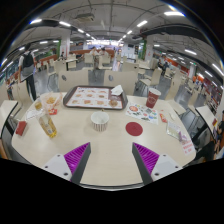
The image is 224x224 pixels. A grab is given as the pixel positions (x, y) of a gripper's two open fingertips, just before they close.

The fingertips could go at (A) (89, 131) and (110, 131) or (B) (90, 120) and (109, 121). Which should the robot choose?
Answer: B

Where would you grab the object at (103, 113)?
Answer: [[90, 122], [109, 122]]

